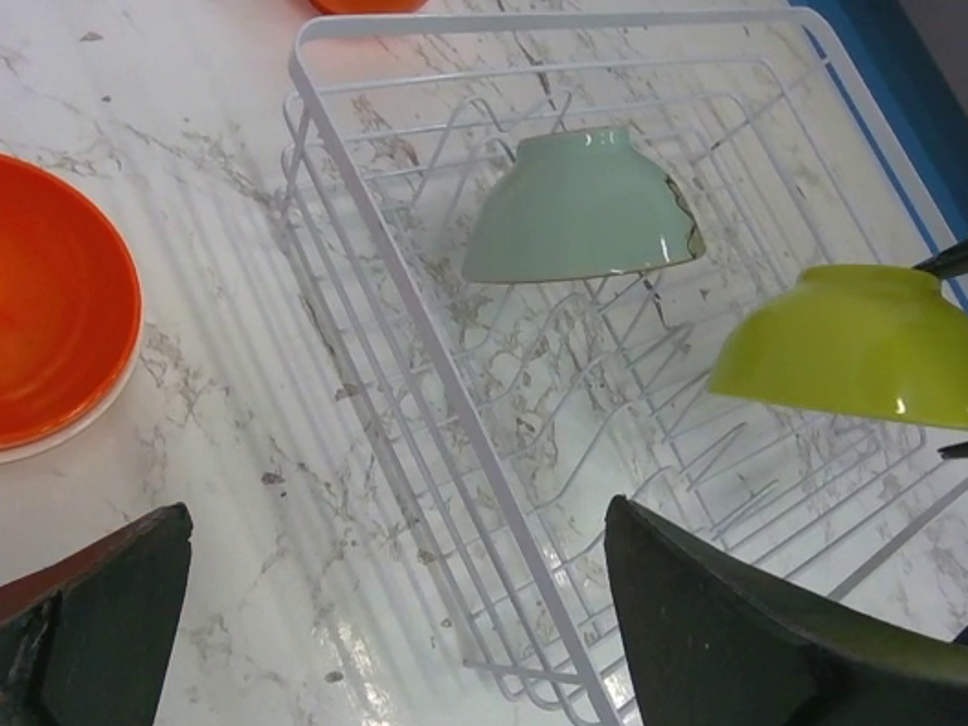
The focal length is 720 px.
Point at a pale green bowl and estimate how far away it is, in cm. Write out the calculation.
Pixel: (583, 206)
Edge pixels: (480, 217), (678, 191)
Size in the image = √((678 − 480)² + (217 − 191)²) = 200 px
Real size ≈ 9.1 cm
Depth = focal length × real size / size in the image = 720 × 9.1 / 200 = 32.8 cm
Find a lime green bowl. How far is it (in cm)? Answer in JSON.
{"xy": [864, 342], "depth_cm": 26.8}
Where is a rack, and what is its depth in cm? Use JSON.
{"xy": [517, 407], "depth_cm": 41.3}
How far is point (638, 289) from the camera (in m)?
0.487
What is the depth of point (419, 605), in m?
0.350
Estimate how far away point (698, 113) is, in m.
0.585
